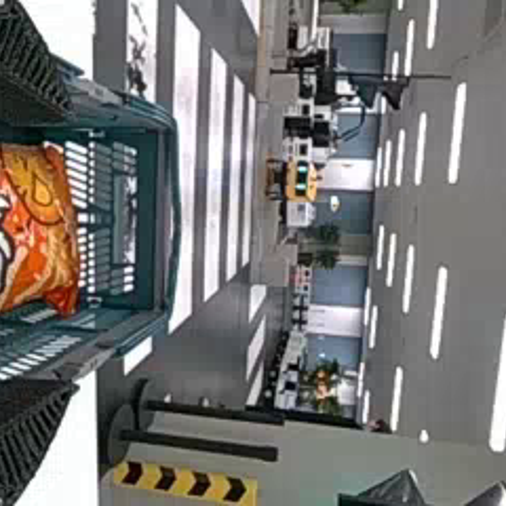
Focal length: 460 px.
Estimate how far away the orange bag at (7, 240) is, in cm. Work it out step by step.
Physical span ≈ 12.5 cm
Endpoints: (3, 144), (11, 306)
Span in pixels = √((11 − 3)² + (306 − 144)²) = 162 px
Depth = focal length × physical span / span in pixels = 460 × 12.5 / 162 = 35.5 cm
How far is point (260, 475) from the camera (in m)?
2.51
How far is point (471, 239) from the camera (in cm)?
513.7
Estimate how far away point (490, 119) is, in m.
4.82
